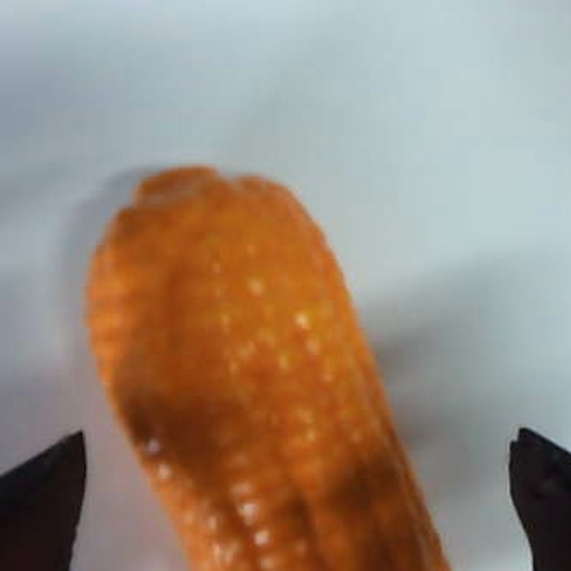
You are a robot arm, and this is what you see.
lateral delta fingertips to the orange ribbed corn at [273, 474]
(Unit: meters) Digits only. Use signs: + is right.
-0.004
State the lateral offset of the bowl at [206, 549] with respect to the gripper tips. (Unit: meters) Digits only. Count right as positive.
Bowl not found.
